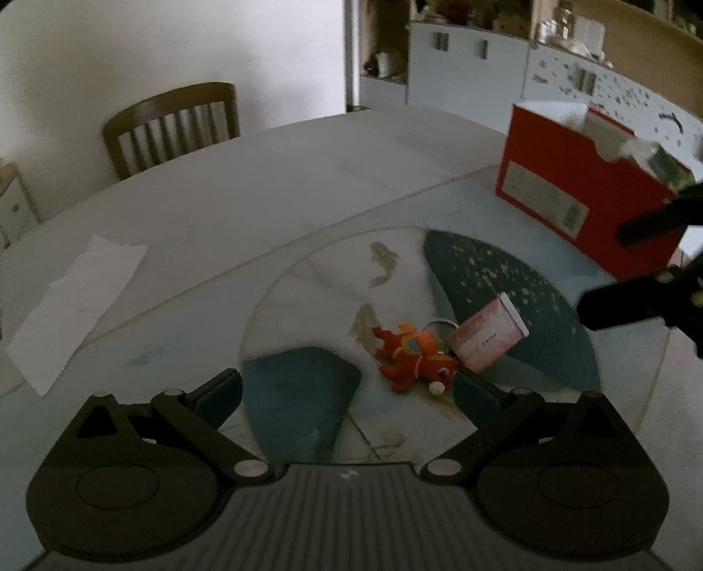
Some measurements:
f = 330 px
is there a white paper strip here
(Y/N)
Y.
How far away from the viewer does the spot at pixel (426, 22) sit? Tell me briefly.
Depth: 176.5 cm.
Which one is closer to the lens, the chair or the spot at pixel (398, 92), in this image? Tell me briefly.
The chair is closest.
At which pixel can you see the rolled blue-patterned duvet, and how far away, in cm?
I can't find the rolled blue-patterned duvet in this picture.
